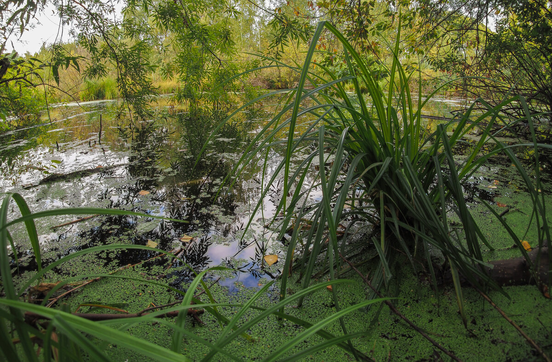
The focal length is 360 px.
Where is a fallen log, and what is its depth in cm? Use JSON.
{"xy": [72, 174], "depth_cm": 370.5}
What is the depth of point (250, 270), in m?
2.173
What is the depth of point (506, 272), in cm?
182.1
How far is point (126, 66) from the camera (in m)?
4.832
